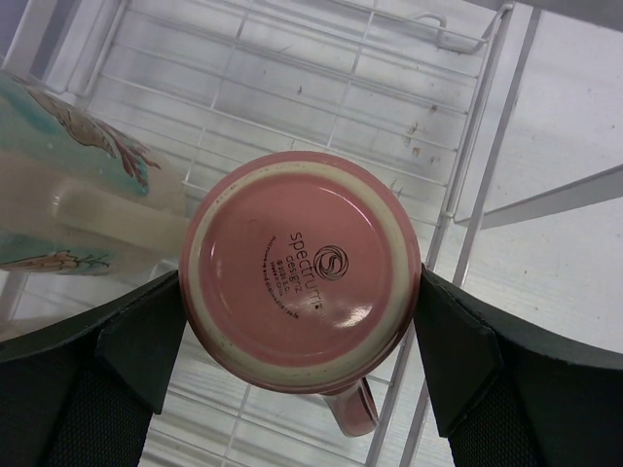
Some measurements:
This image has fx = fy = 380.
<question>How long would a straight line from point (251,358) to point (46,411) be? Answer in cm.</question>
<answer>It comes to 5.9 cm.</answer>
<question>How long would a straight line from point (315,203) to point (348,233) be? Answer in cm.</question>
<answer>It comes to 1.5 cm.</answer>
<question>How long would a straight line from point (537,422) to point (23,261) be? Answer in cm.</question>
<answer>It comes to 17.5 cm.</answer>
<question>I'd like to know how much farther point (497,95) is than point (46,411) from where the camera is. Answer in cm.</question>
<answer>Around 22.1 cm, I think.</answer>
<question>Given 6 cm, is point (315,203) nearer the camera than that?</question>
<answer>No.</answer>
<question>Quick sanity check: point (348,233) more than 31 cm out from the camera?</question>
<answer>No.</answer>
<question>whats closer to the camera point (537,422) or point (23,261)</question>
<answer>Looks like point (537,422).</answer>
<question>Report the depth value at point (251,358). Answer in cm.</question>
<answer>It's 12.4 cm away.</answer>
